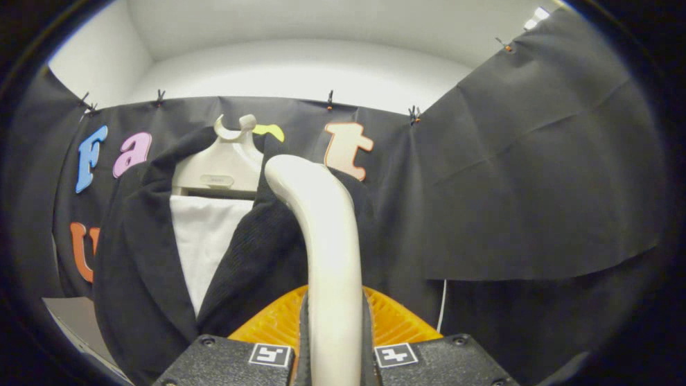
**What's the z-distance of the white shirt at pixel x=204, y=235 from the camera? (in cm) A rough figure will do.**
20 cm

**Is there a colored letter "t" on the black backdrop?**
Yes, there is an orange letter "t" on the backdrop.

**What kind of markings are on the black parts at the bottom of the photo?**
They have square black-and-white markers on them.

**Is the spot at pixel x=195, y=54 nearer the camera than the spot at pixel x=461, y=231, or is it the reverse?**
the spot at pixel x=461, y=231

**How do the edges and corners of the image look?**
The corners are dark and the view is curved, as with a wide-angle fisheye lens.

